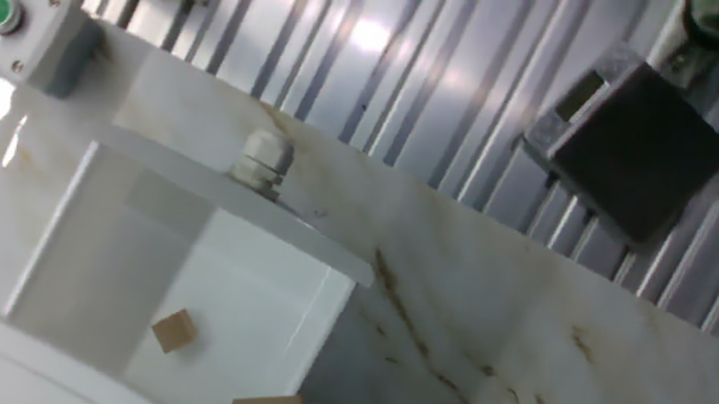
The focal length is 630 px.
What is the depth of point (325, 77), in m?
0.500
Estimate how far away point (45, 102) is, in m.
0.504
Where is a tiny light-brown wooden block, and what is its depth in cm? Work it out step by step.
Location: (176, 329)
Edges: (157, 340), (191, 323)
Size in the image = sqrt((191 - 157)**2 + (340 - 323)**2) = 38 px
Real size ~ 2.3 cm
Depth = focal length * real size / size in the image = 630 * 2.3 / 38 = 38.1 cm
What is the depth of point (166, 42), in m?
0.502
